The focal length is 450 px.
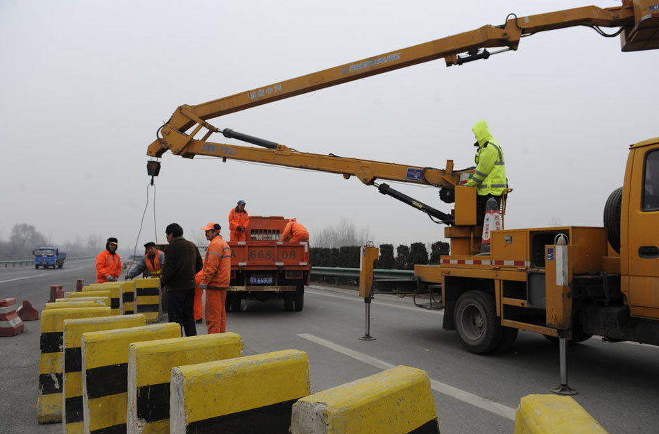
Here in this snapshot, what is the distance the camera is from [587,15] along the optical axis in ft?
23.7

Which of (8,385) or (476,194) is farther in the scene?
(476,194)

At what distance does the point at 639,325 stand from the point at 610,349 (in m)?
2.48

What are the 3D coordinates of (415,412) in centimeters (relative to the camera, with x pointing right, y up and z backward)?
(40, -89, -207)

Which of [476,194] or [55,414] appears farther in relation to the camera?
[476,194]

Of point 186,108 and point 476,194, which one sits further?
point 186,108

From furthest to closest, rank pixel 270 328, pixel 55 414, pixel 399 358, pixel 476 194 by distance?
pixel 270 328 > pixel 476 194 > pixel 399 358 > pixel 55 414

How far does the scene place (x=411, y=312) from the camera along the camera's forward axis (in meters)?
10.7

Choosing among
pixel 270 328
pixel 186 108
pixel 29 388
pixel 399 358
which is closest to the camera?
pixel 29 388

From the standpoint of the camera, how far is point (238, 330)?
851 cm

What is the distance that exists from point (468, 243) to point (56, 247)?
2085 inches

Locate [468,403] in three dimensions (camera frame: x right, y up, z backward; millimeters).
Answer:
(1361, -1819, -4422)

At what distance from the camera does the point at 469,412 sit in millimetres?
4188

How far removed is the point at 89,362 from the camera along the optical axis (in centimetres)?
315

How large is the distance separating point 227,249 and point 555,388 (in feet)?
15.7

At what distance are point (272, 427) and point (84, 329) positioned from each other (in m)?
2.31

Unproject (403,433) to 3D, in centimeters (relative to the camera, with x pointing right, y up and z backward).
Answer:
(32, -95, -198)

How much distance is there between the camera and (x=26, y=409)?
14.4ft

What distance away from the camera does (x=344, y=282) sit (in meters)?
18.9

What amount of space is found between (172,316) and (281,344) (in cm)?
173

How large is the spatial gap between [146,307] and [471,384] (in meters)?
7.30

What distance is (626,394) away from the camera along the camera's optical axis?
183 inches

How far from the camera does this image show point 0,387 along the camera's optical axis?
5074 millimetres
